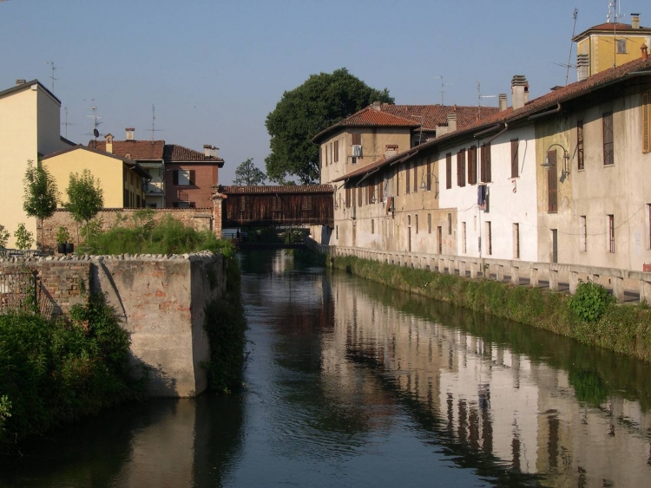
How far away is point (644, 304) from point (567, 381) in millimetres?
2325

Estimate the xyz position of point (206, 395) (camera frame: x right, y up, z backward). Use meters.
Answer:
(-2.04, -2.60, -13.14)

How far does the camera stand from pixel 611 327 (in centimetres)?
1627

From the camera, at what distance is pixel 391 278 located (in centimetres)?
3550

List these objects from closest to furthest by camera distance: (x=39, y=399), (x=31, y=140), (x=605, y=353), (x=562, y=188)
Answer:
(x=39, y=399)
(x=605, y=353)
(x=562, y=188)
(x=31, y=140)

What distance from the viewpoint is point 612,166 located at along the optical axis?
68.1ft

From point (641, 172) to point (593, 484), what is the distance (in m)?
12.0

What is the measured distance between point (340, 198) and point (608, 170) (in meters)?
36.9

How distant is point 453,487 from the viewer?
366 inches

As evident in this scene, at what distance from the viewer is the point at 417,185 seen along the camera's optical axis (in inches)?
1565

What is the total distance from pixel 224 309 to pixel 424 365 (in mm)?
5048

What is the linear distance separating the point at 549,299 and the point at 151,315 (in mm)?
11275

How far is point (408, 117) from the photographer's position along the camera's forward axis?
63562 millimetres

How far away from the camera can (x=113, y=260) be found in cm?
1235

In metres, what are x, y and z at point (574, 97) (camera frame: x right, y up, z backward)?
(6.94, 4.09, -21.45)

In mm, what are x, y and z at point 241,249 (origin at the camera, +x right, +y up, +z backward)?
(-8494, -528, -77938)

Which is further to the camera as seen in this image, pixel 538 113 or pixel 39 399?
pixel 538 113

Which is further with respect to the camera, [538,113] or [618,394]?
[538,113]

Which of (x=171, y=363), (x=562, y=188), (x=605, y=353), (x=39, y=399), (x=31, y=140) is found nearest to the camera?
(x=39, y=399)

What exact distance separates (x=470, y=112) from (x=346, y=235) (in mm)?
17187

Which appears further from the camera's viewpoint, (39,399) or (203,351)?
(203,351)

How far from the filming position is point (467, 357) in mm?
17609

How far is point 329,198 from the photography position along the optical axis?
59062mm
